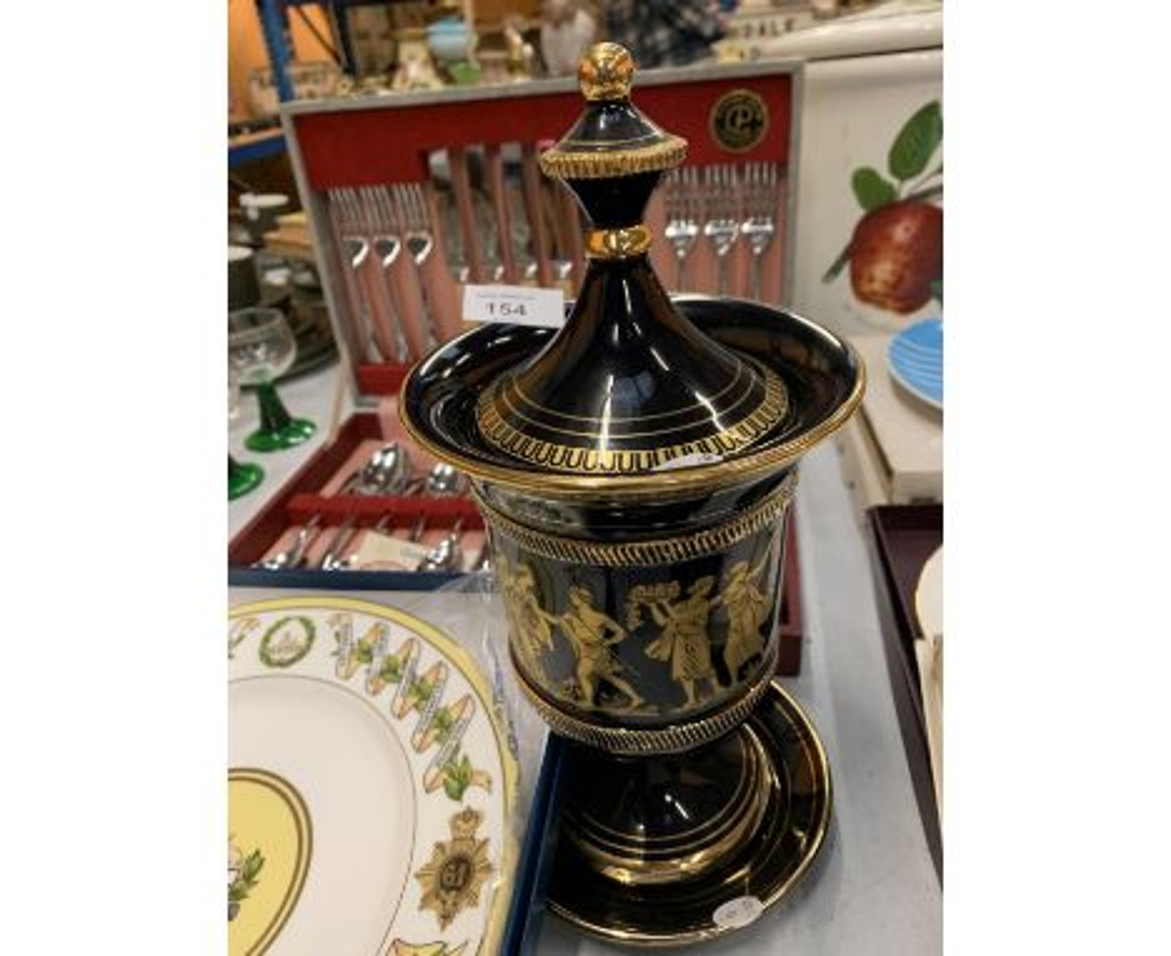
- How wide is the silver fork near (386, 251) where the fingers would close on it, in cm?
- About 2.1cm, judging by the image.
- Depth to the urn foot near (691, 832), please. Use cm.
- Depth: 53.3cm.
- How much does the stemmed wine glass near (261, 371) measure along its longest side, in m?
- Best guess, 0.115m.
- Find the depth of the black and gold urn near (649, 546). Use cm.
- It's 43.3cm away.
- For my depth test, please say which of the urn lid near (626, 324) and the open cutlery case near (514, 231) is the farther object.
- The open cutlery case.
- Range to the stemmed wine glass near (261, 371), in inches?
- That's 35.0in.
